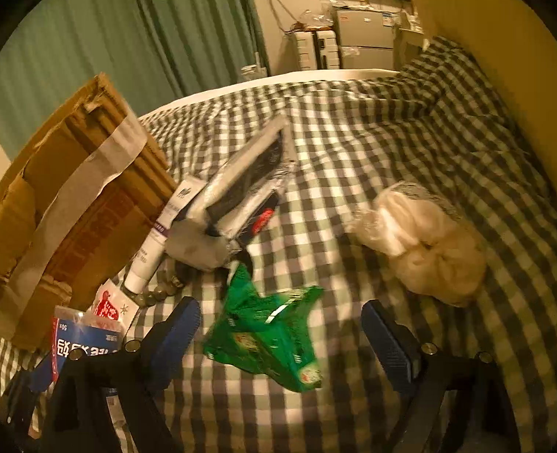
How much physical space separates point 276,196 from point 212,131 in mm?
144

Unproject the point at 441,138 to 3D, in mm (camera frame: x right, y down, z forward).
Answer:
(185, -104, 196)

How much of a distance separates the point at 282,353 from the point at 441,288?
0.321ft

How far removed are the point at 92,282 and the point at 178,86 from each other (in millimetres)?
2142

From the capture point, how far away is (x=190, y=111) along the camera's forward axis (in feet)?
1.033

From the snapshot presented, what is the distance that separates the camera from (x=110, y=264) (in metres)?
0.169

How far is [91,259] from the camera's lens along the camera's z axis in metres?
0.147

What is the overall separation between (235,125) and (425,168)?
22.1 cm

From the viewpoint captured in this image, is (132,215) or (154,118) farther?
(154,118)

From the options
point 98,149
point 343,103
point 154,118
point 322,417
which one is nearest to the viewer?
point 322,417

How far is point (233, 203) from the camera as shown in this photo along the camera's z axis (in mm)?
131

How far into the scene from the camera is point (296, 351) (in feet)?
0.352

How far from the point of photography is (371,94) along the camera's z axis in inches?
9.54

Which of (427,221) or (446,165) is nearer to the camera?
(427,221)

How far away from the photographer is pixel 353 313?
125 millimetres

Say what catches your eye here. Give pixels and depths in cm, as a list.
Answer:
- green wrapper (266, 333): 10.4 cm

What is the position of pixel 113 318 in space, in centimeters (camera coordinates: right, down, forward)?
(-14.3, 7.7, 14.4)

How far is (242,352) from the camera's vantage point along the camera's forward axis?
0.366 feet
